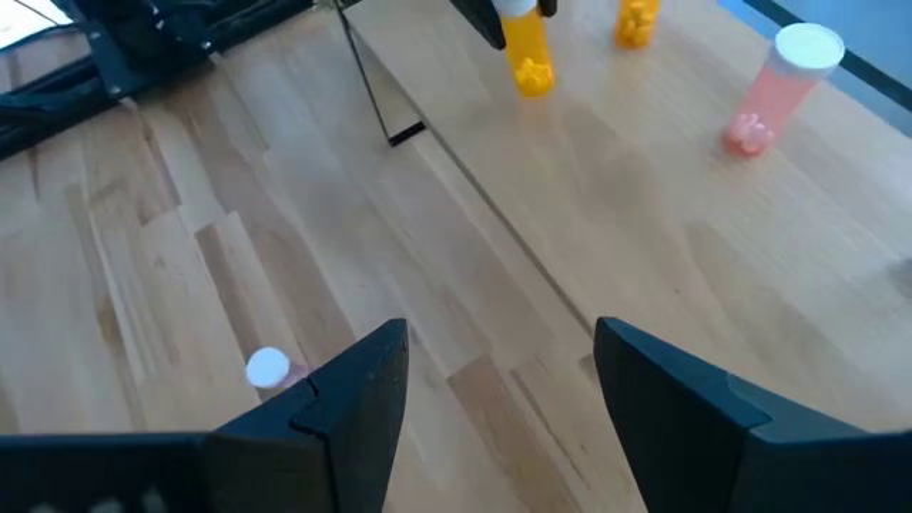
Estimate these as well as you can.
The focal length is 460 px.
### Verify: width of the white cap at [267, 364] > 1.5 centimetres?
yes

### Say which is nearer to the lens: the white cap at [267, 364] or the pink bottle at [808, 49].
pink bottle

